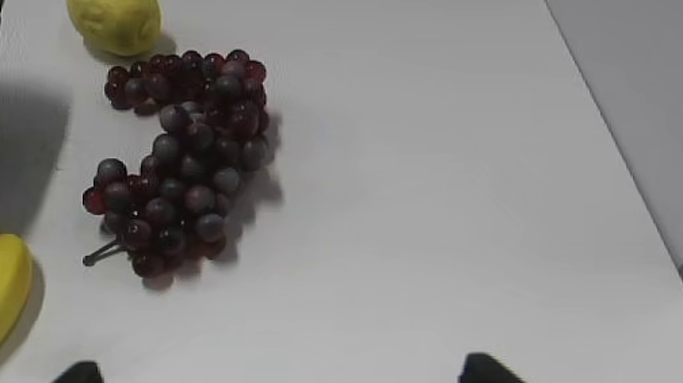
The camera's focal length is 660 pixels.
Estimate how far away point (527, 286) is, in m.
0.395
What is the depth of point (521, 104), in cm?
48.8
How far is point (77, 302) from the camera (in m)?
0.387
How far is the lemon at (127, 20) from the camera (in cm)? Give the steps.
Actual span ≈ 6.5 cm
Opposite edges: (71, 20), (161, 20)
Span in pixels = 161 - 71 = 90 px
Depth = focal length × actual span / span in pixels = 660 × 6.5 / 90 = 47.7 cm
